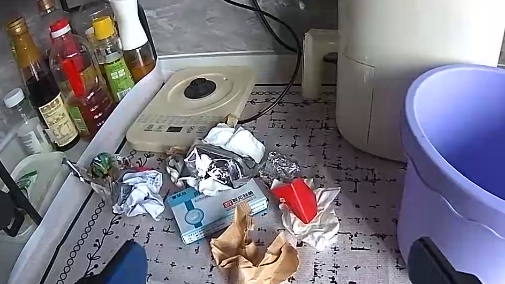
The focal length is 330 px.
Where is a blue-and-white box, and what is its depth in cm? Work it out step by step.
Location: (200, 215)
Opposite edges: (175, 221), (260, 189)
Apparent size = sqrt((260 - 175)^2 + (221 - 189)^2) = 91 px
Actual size ≈ 10.4 cm
Distance = focal length * actual size / apparent size = 330 * 10.4 / 91 = 37.7 cm
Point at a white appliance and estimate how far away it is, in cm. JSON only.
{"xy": [416, 10], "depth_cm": 28.0}
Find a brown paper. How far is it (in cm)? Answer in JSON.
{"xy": [250, 271], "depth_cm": 28.3}
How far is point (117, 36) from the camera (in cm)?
51.2
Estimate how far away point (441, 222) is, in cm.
20.7
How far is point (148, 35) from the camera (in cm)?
57.9
